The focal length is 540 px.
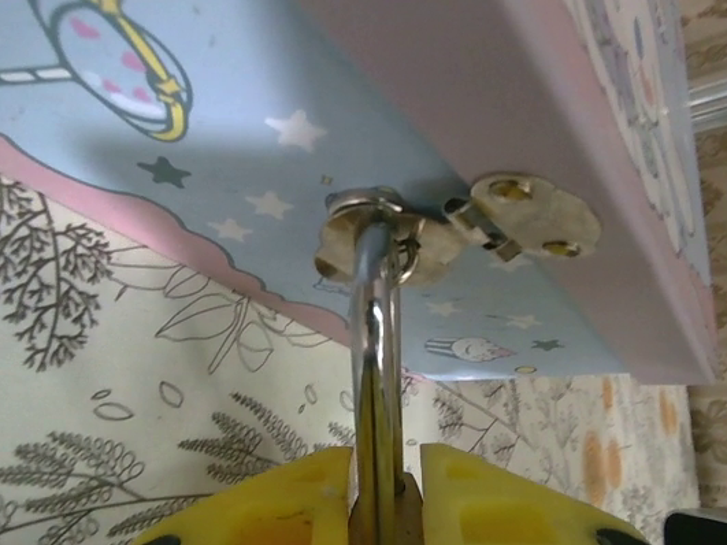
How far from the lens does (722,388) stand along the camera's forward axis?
0.58 metres

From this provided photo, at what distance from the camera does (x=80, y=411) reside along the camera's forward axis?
0.267ft

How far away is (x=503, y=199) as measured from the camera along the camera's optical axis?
6.3cm

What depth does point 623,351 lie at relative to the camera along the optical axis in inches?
3.96

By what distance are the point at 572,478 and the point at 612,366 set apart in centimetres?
15.7

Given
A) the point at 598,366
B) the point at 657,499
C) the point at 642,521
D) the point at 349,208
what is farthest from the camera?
the point at 657,499

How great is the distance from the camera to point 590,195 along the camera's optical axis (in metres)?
0.06

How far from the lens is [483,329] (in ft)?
0.35

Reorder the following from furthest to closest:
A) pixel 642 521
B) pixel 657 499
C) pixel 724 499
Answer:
pixel 724 499 → pixel 657 499 → pixel 642 521

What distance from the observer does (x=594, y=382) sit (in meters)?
0.29

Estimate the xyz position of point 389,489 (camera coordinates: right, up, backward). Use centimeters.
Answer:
(0.3, -2.9, -7.1)

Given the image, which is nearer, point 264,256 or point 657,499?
point 264,256

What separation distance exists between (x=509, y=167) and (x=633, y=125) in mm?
25

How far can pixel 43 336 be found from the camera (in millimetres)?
79

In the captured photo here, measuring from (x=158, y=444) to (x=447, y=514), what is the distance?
0.05 meters

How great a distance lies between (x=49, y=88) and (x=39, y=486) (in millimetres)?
54

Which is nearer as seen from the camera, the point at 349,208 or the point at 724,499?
the point at 349,208

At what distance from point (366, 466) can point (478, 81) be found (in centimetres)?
5.0

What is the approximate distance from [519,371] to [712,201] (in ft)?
2.15

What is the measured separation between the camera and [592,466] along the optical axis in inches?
10.61

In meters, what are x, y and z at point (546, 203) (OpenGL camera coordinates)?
(0.022, 0.008, -0.063)

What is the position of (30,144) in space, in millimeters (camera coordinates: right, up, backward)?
(-44, 17, -72)

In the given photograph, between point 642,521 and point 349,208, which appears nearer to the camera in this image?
point 349,208
